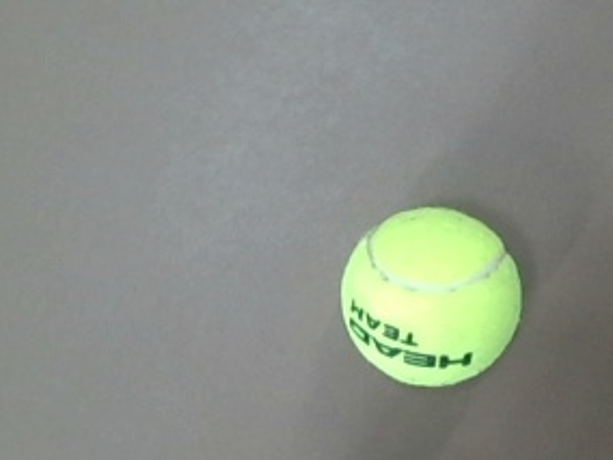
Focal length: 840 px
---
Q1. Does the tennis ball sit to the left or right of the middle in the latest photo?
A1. right

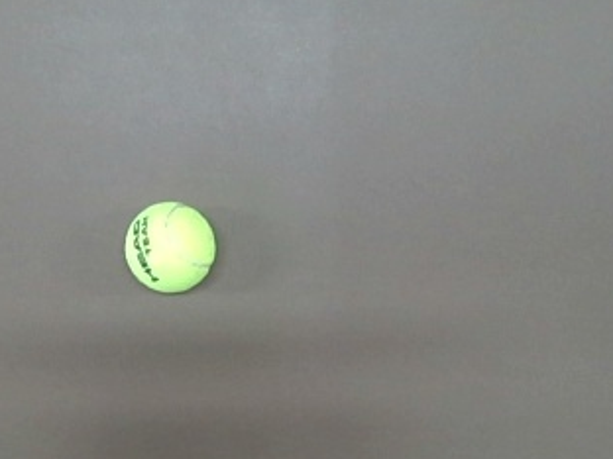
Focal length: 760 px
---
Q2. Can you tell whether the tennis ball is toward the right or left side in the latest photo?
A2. left

